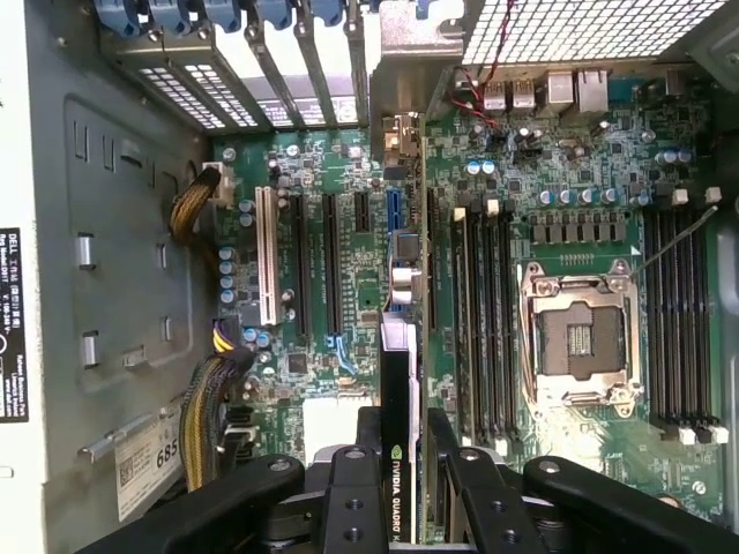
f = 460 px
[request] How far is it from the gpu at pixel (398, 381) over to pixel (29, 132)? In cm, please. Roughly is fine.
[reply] 15 cm or so.
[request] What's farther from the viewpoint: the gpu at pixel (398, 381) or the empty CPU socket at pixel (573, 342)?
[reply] The farther one is the empty CPU socket.
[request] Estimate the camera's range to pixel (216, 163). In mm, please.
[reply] About 269 mm from the camera.
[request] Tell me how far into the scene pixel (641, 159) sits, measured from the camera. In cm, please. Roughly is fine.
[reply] I'd say 29 cm.
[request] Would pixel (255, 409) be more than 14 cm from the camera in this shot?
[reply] Yep
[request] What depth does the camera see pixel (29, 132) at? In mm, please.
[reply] It's 149 mm away.
